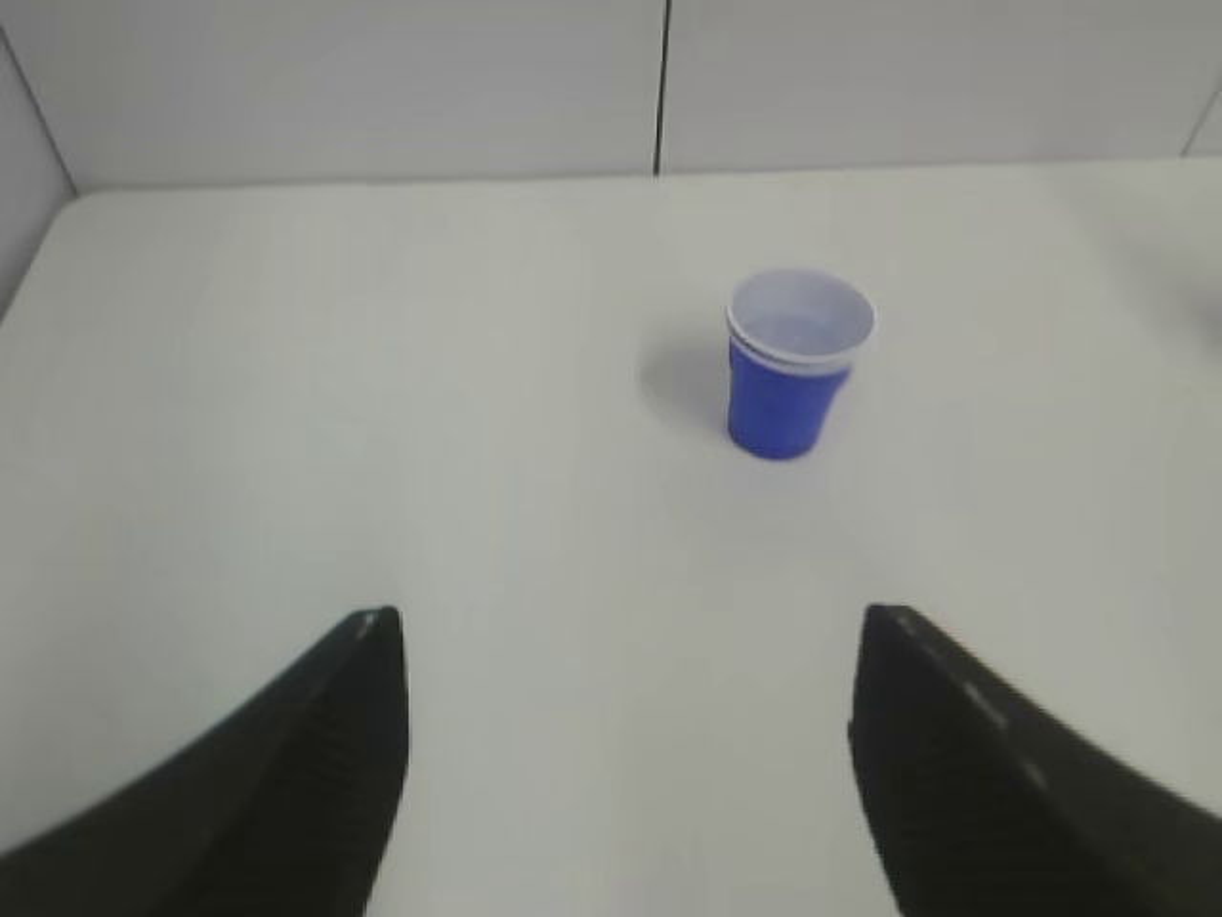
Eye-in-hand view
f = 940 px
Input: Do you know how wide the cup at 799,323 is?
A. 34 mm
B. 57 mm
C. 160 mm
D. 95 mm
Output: B
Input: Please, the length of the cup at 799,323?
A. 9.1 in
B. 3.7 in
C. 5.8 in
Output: B
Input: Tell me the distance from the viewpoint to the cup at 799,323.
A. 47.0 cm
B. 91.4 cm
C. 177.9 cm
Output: A
